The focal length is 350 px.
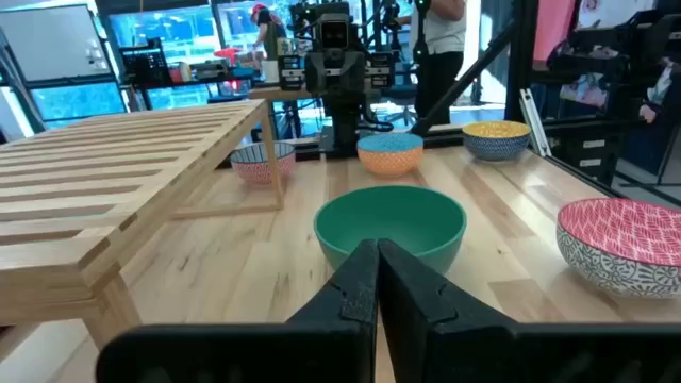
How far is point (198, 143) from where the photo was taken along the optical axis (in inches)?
12.05

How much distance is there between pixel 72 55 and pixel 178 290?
5.373 m

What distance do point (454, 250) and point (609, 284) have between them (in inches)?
5.41

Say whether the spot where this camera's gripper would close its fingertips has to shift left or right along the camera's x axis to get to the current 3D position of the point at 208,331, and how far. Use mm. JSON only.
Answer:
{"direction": "left", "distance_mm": 24}

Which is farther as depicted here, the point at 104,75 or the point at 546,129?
the point at 104,75

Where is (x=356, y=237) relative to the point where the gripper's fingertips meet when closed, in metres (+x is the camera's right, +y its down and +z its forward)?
(0.005, 0.032, 0.304)

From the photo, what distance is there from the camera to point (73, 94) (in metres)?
4.441

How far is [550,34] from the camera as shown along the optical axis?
3068mm

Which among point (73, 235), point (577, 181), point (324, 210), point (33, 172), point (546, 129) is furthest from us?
point (546, 129)

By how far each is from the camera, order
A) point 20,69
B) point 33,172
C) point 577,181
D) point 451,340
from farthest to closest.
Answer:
1. point 20,69
2. point 577,181
3. point 33,172
4. point 451,340

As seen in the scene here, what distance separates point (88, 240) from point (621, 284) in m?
0.388

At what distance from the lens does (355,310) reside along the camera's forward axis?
0.062 meters

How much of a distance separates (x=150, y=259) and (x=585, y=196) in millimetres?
632

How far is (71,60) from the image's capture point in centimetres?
428.9

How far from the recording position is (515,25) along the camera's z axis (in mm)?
669

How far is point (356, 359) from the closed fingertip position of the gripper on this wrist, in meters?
0.074

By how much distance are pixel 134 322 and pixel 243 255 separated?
279mm

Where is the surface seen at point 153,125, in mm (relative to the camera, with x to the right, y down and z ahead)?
(-219, -80, 393)

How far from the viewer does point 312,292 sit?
375 mm

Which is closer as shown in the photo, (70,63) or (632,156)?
(632,156)

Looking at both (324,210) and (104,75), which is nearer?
(324,210)

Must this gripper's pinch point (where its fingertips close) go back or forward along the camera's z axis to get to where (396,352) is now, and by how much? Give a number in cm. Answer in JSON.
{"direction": "back", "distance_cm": 2.9}

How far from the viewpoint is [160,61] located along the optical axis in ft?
14.127

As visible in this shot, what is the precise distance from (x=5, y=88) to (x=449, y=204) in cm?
580.0

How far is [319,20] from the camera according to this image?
1.817ft

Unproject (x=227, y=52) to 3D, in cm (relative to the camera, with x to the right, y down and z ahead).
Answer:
(-152.0, -184.8, 444.7)

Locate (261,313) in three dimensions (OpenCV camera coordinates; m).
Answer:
(-0.085, 0.121, 0.350)
